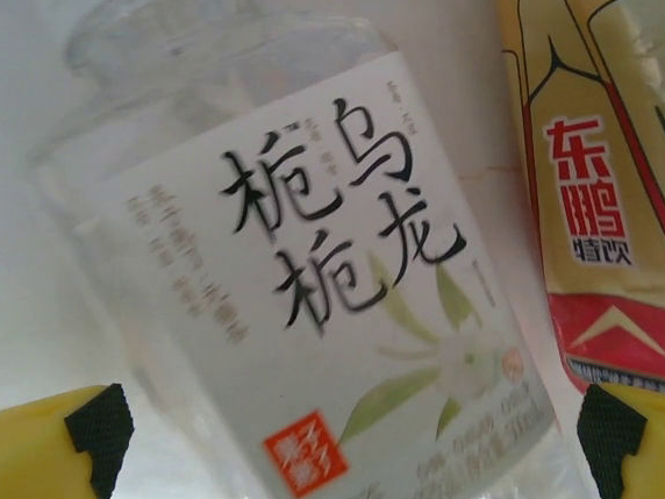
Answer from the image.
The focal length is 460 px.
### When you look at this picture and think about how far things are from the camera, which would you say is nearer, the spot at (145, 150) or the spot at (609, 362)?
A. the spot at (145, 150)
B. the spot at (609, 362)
A

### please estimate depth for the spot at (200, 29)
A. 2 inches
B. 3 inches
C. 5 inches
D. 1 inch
B

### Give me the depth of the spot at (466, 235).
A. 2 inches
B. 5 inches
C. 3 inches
C

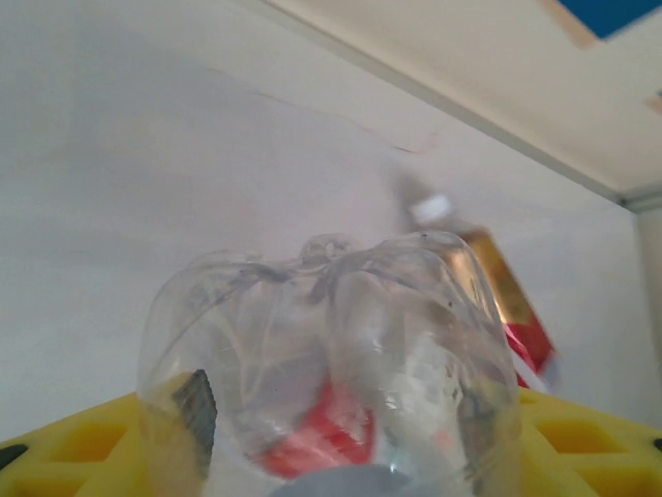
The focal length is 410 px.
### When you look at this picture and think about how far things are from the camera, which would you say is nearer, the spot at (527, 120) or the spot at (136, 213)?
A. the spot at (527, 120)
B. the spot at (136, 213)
B

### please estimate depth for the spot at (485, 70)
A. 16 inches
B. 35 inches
A

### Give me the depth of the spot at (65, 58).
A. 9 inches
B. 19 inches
A

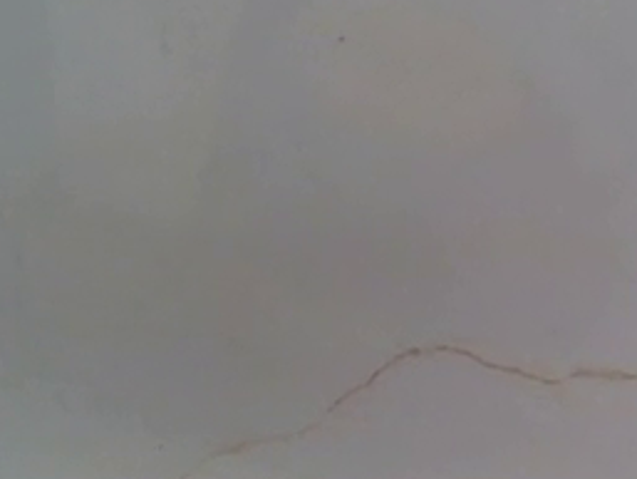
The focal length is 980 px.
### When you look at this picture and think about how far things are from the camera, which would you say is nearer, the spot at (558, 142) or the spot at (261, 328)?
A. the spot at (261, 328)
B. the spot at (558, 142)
A

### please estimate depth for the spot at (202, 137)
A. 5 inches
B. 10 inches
B

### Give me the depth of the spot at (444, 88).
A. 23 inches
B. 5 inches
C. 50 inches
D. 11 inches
D

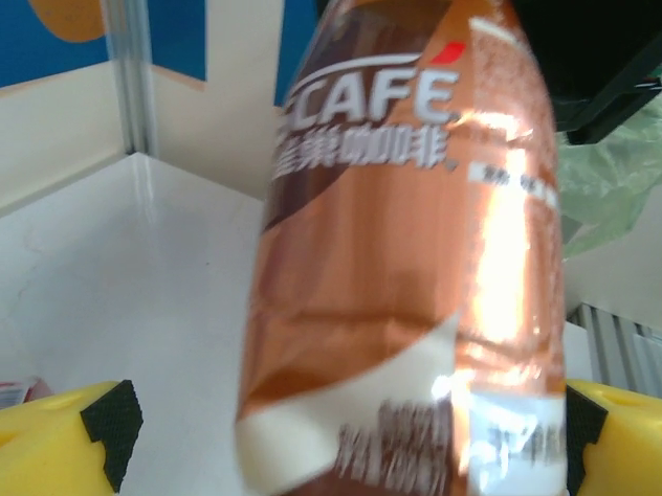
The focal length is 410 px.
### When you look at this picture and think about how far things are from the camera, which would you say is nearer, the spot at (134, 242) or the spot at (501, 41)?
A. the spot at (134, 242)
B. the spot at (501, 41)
B

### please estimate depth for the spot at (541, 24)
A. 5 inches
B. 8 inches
A

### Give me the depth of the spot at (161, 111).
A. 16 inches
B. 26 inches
B

